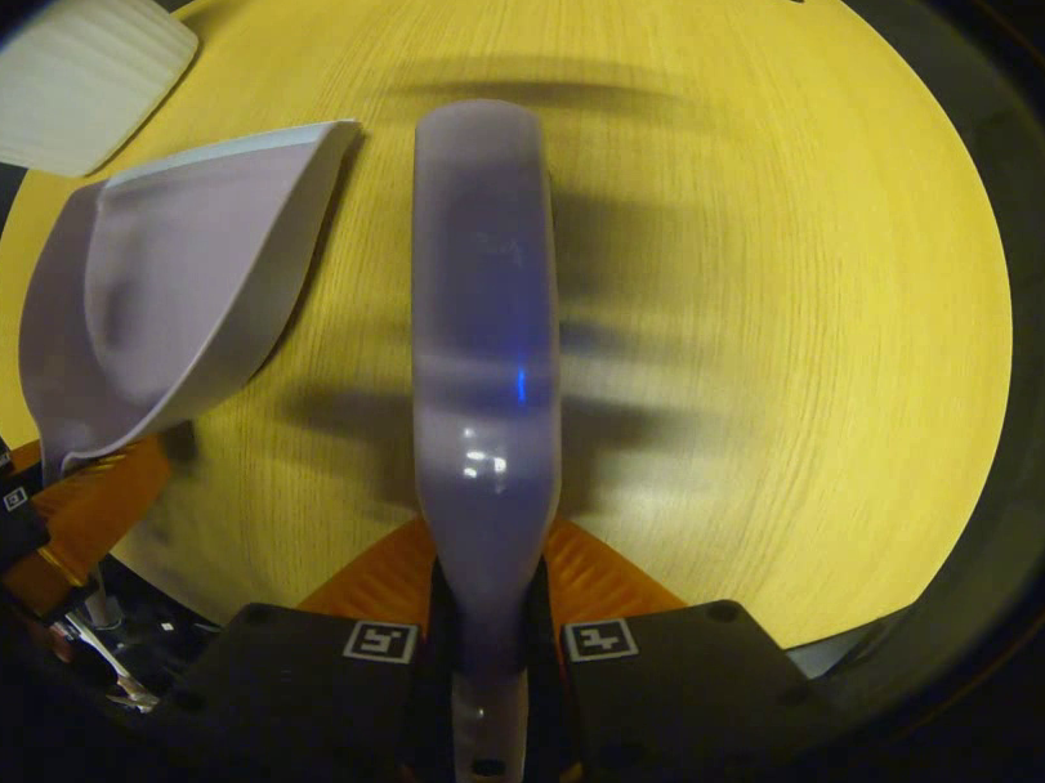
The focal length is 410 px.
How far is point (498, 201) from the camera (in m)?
0.086
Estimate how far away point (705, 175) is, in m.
0.120
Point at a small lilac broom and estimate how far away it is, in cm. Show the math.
Position in the image: (483, 307)
Opposite edges: (415, 449), (560, 446)
Size in pixels = √((560 − 415)² + (449 − 446)²) = 145 px
Actual size ≈ 3.3 cm
Depth = focal length × actual size / size in pixels = 410 × 3.3 / 145 = 9.3 cm
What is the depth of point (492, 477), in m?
0.084
